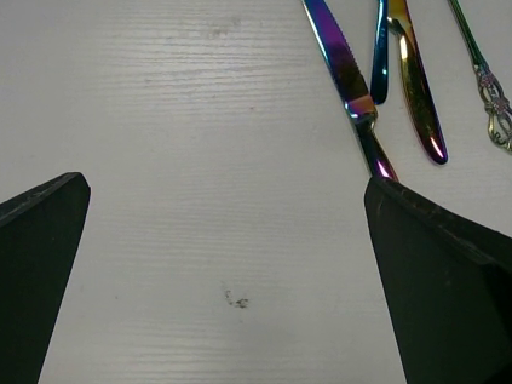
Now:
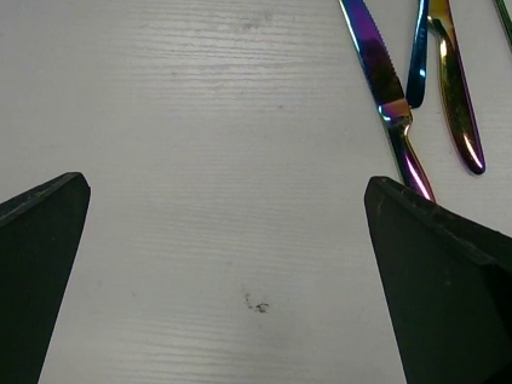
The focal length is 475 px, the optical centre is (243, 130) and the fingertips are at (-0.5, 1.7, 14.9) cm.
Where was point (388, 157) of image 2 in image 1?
[355, 152]
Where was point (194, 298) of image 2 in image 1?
[175, 298]
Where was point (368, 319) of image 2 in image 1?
[346, 310]
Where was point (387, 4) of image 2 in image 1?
[349, 6]
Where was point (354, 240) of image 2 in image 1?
[329, 233]
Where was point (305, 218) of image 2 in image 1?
[280, 215]
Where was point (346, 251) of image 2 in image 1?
[322, 244]
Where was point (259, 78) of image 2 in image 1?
[230, 81]
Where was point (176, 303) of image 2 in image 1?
[158, 303]
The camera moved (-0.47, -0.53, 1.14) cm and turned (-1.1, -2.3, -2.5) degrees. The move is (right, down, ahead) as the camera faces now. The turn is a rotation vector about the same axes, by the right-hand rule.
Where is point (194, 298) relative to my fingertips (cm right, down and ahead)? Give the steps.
In image 1: (175, 298)
Lens distortion: small
With the camera's turn undone = (175, 298) rotated by (1.1, 2.3, 2.5) degrees = (188, 284)
Parallax in y = 284 − 298 = -14 px
Pixels from centre = 284 − 130 = 154 px
Depth = (focal length × move down − pixels from centre × move ahead) ÷ parallax = (475 × (-0.53) − 154 × 1.14) ÷ (-14) = (-251.75 − 175.56) ÷ (-14) = -427.31 ÷ (-14) = 30.5 cm
Right of the camera = (x − centre x) × depth ÷ focal length = (194 − 243) × 30.5 ÷ 475 = -3.1 cm
Down from the camera = (y − centre y) × depth ÷ focal length = (298 − 130) × 30.5 ÷ 475 = 10.8 cm
From the fingertips = (right, down, depth) − fingertips = (-3.1, 10.8, 30.5) − (-0.5, 1.7, 14.9) = (-2.6, 9.1, 15.6) cm
If I closed now, would that point be between the fingertips? no
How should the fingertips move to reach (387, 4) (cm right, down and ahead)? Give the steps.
In image 1: (349, 6)
Lens distortion: small
With the camera's turn undone = (349, 6) rotated by (1.1, 2.3, 2.5) degrees = (375, 0)
Parallax in x = 375 − 387 = -12 px
Pixels from centre = 375 − 243 = 132 px
Depth = (focal length × move right − pixels from centre × move ahead) ÷ parallax = (475 × (-0.47) − 132 × 1.14) ÷ (-12) = (-223.25 − 150.48) ÷ (-12) = -373.73 ÷ (-12) = 31.1 cm
Right of the camera = (x − centre x) × depth ÷ focal length = (387 − 243) × 31.1 ÷ 475 = 9.4 cm
Down from the camera = (y − centre y) × depth ÷ focal length = (4 − 130) × 31.1 ÷ 475 = -8.2 cm
From the fingertips = (right, down, depth) − fingertips = (9.4, -8.2, 31.1) − (-0.5, 1.7, 14.9) = (9.9, -9.9, 16.2) cm
If I closed now, would that point be between the fingertips? no
